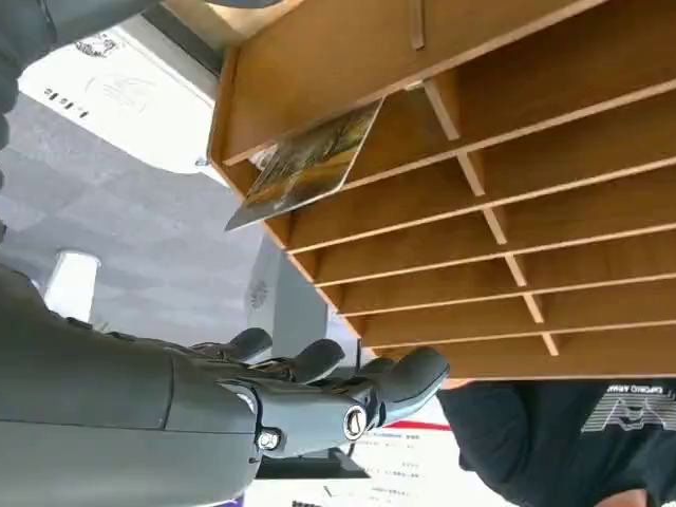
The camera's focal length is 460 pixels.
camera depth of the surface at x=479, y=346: 24.7 centimeters
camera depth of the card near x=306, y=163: 16.0 centimeters
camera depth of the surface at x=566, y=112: 13.8 centimeters
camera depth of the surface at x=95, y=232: 243.2 centimeters
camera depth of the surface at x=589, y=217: 16.9 centimeters
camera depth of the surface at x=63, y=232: 245.7 centimeters
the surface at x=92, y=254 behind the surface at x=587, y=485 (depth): 201.6 centimeters
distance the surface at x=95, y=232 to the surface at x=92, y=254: 39.0 centimeters
